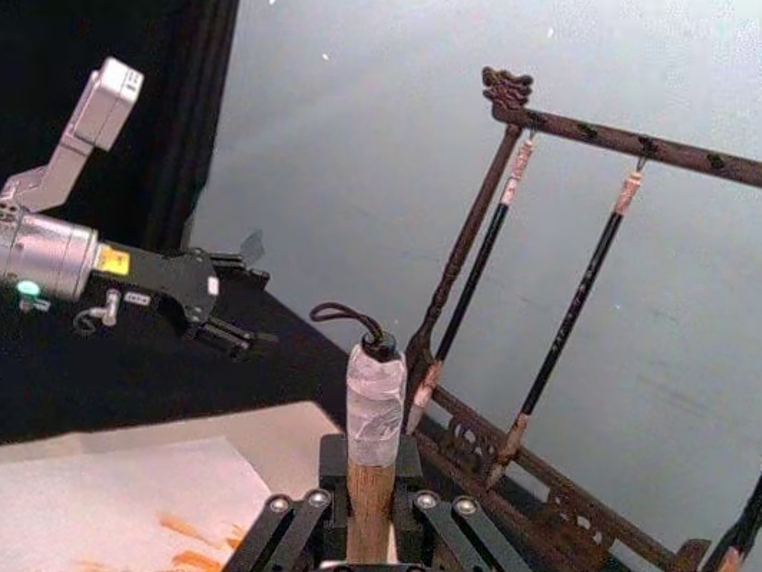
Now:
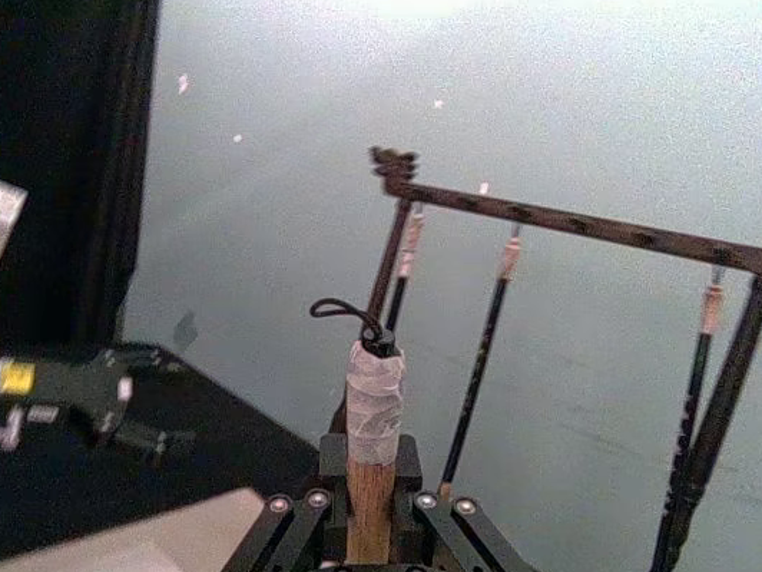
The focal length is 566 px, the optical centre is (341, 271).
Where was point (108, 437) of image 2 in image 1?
[197, 328]
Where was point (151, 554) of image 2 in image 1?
[224, 446]
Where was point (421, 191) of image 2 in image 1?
[536, 116]
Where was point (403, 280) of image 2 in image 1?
[504, 207]
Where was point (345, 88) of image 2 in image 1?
[451, 7]
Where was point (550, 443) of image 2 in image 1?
[628, 395]
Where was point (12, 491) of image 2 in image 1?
[97, 372]
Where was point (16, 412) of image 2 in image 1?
[113, 294]
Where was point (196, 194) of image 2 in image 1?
[278, 111]
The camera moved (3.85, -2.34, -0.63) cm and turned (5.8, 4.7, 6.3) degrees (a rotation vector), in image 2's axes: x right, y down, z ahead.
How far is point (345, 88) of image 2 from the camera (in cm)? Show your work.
In image 1: (451, 7)
Lens distortion: small
Corrected for the turn = (451, 7) rotated by (-5.8, -4.7, -6.3) degrees = (375, 69)
Parallax in x = 375 - 345 = 30 px
Pixels from centre = 375 - 341 = 34 px
Depth = (focal length * move right - pixels from centre * move ahead) / parallax = (566 * 3.85 - 34 * (-0.63)) / 30 = (2179.1 - (-21.42)) / 30 = 2200.52 / 30 = 73.4 cm
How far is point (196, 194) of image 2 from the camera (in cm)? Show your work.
In image 1: (278, 111)
Lens distortion: small
Corrected for the turn = (278, 111) rotated by (-5.8, -4.7, -6.3) degrees = (218, 180)
Parallax in x = 218 - 196 = 22 px
Pixels from centre = 218 - 341 = -123 px
Depth = (focal length * move right - pixels from centre * move ahead) / parallax = (566 * 3.85 - (-123) * (-0.63)) / 22 = (2179.1 - 77.49) / 22 = 2101.61 / 22 = 95.5 cm
